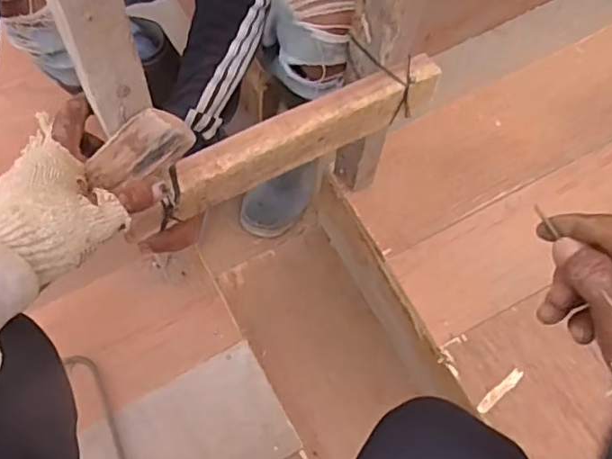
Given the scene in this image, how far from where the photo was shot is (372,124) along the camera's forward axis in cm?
59.6

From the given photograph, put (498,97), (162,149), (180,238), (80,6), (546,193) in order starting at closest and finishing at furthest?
(80,6), (162,149), (180,238), (546,193), (498,97)

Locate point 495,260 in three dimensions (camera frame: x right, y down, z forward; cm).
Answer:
(23.9, 3.9, 79.7)

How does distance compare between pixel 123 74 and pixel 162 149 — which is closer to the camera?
pixel 123 74

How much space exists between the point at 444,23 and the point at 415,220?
1.445 ft

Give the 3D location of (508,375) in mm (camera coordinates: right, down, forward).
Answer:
(240, 174, 751)

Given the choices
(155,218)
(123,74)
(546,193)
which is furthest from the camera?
(546,193)

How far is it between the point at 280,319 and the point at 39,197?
61.8 centimetres

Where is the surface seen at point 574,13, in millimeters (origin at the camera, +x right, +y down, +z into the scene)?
(514, -415, 1213)

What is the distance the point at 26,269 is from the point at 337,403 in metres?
0.628

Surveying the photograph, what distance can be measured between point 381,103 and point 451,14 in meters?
0.571

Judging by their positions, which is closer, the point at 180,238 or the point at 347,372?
the point at 180,238

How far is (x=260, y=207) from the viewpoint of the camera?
1.013 metres

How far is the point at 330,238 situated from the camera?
3.317 feet

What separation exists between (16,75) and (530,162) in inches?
29.53

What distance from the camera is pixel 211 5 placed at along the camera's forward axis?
25.72 inches

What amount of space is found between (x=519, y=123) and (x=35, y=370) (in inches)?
28.22

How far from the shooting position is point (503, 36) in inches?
44.79

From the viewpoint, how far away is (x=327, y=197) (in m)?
1.012

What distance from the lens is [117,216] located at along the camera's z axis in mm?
443

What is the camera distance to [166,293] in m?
0.750

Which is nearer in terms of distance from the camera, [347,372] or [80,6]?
[80,6]

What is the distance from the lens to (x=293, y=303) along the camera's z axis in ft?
3.268
